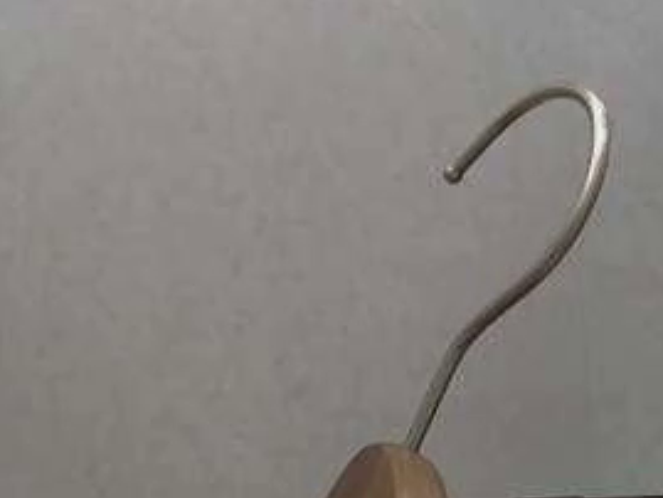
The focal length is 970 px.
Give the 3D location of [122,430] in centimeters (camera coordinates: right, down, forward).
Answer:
(-28.8, 25.0, 131.1)

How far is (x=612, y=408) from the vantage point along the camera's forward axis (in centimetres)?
136.2

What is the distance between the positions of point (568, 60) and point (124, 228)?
688mm

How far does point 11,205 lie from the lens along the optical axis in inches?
53.37

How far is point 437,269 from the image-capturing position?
1380 millimetres

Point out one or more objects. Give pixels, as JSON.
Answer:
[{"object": "metal hook", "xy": [600, 149]}]

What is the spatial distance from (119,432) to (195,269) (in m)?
0.249

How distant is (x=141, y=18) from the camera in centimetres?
141.5

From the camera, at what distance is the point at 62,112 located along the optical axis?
138.4 centimetres

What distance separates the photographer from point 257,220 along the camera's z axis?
1375 mm

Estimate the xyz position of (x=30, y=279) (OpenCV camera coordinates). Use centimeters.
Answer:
(-41.6, 4.4, 133.9)

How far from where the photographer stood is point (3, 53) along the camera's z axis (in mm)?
1393

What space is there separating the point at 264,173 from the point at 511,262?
37.0 centimetres

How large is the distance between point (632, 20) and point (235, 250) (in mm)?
680

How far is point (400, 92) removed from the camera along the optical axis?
1421mm
